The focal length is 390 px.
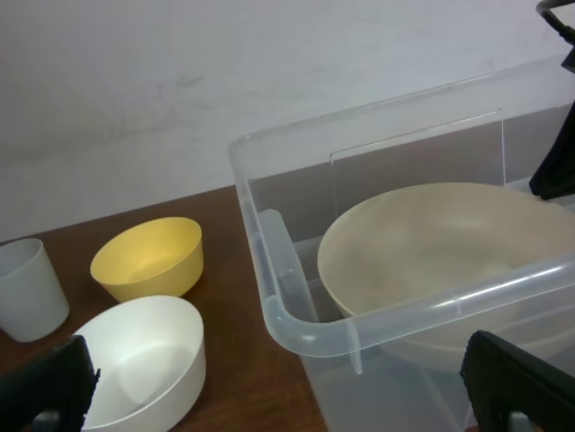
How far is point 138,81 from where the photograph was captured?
1.801ft

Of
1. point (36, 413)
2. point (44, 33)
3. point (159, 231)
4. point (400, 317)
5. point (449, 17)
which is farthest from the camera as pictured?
point (449, 17)

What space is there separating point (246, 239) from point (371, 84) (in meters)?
0.311

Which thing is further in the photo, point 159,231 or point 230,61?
point 230,61

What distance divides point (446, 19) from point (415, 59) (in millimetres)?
66

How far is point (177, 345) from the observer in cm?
33.5

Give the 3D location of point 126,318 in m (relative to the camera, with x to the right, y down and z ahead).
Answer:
(-0.138, 0.088, 0.330)

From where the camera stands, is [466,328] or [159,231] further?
[159,231]

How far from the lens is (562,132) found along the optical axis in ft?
0.912

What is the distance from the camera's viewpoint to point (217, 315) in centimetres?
37.1

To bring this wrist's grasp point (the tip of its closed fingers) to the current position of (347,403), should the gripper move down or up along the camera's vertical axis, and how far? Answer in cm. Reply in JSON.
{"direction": "down", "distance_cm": 6.3}

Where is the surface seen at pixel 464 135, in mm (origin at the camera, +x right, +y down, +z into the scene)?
(186, -85, 411)

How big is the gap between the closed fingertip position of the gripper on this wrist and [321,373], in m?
0.100

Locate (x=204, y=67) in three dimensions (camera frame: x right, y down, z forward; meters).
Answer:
(-0.118, -0.210, 0.551)

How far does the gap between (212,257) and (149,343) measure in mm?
142

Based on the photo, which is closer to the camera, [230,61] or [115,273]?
[115,273]

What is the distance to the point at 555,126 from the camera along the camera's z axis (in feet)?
1.388

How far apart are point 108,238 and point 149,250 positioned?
156 millimetres

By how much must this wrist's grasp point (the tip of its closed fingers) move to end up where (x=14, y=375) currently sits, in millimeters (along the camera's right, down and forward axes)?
(-49, -4, -24)

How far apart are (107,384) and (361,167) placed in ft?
1.014

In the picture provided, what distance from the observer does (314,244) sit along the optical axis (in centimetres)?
43.2

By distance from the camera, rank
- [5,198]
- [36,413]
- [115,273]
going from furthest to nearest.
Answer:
[5,198]
[115,273]
[36,413]

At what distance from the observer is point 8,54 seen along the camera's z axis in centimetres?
51.8

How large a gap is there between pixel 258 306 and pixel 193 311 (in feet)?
0.233

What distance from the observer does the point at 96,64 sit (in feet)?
1.752

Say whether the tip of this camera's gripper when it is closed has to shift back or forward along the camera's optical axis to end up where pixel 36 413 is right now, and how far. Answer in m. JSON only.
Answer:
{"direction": "back", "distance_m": 0.021}

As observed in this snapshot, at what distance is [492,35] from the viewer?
0.582 m
